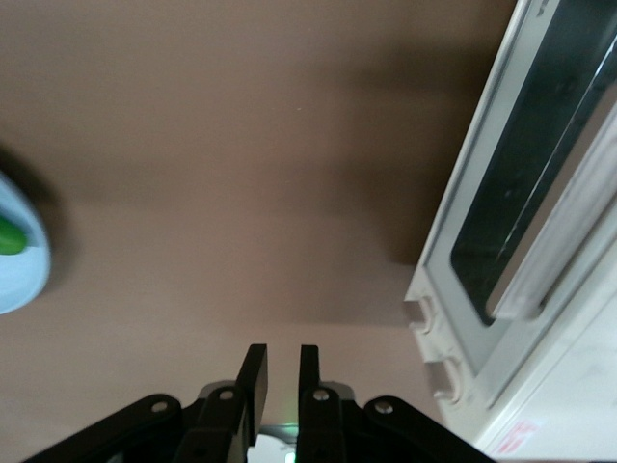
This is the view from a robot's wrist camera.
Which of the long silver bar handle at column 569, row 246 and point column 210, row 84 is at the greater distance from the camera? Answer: point column 210, row 84
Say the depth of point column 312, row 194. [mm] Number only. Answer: 378
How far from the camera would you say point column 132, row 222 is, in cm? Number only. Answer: 38
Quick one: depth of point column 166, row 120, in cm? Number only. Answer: 32
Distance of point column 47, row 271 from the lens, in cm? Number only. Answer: 38
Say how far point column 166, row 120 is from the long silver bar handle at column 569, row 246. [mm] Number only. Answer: 311
